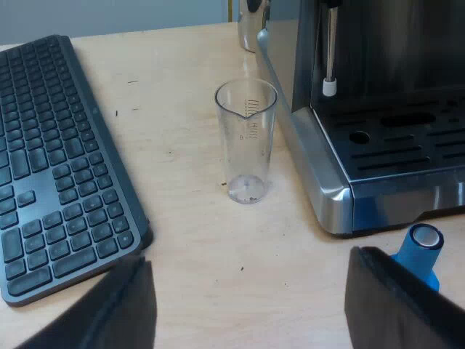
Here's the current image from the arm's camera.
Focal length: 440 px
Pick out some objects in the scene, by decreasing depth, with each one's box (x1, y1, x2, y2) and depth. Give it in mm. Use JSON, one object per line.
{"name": "silver espresso machine", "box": [256, 0, 465, 236], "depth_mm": 442}
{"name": "black keyboard", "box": [0, 36, 153, 305], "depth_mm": 418}
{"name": "clear plastic measuring cup", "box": [215, 79, 278, 204], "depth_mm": 405}
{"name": "blue plastic part", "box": [392, 223, 444, 291], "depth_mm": 287}

